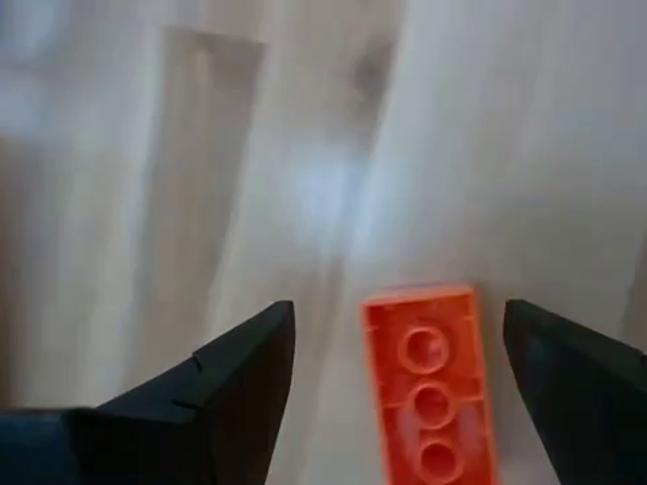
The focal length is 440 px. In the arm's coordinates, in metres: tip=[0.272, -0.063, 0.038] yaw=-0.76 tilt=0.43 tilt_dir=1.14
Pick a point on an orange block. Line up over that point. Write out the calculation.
Orange block: pixel (429, 381)
Going straight down, the gripper lands at: (402, 316)
Gap right in the image ≈ 0.007 m
Gap up in the image ≈ -0.018 m
Image right, in the arm's axes = (cos(yaw), sin(yaw)) = (cos(-0.76), sin(-0.76)) = (0.725, -0.689)
Image up, in the arm's axes = (-sin(yaw), cos(yaw)) = (0.689, 0.725)
Move = gap right · image right + gap up · image up = 0.007 · (0.725, -0.689) + (-0.018) · (0.689, 0.725) = (-0.007, -0.018) m
Goal = tip + move = (0.272, -0.063) + (-0.007, -0.018) = (0.265, -0.081) m
Distance to move = √((-0.007)² + (-0.018)²) = 0.019 m
Lined up to begin with (within 0.02 m)? 0.019 < 0.02, so yes
